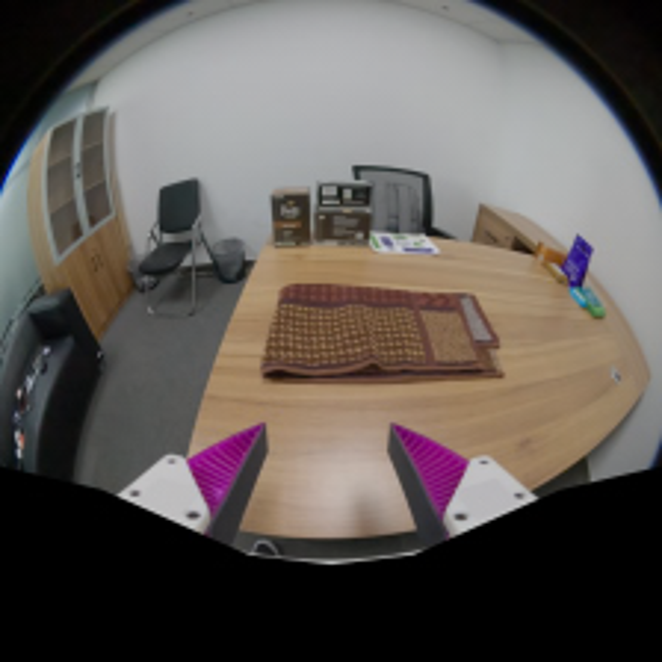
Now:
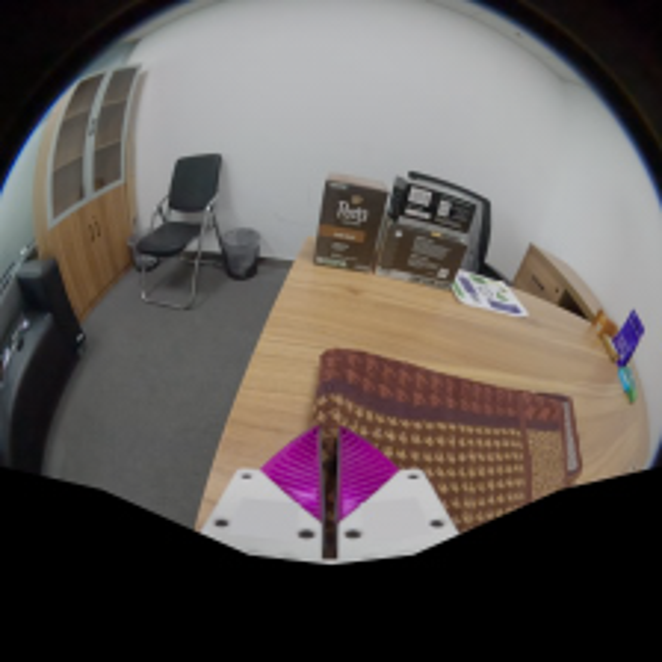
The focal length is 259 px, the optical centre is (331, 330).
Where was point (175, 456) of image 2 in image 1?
hidden
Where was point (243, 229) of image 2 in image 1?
[228, 239]
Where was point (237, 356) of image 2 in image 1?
hidden
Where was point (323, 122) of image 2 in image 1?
[279, 136]
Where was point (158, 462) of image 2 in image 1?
[183, 439]
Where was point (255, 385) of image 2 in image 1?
[243, 306]
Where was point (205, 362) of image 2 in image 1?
[213, 352]
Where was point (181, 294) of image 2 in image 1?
[184, 303]
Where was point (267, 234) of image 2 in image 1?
[249, 240]
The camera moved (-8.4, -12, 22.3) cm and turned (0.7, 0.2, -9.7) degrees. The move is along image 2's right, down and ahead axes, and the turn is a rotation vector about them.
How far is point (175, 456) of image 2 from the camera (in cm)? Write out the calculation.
Same point in image 1: hidden, so can't triangulate
Depth ≈ 76.2 cm
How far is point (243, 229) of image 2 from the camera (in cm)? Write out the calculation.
Same point in image 1: (228, 239)
Lens distortion: too large to triangulate
Depth ≈ 155.0 cm
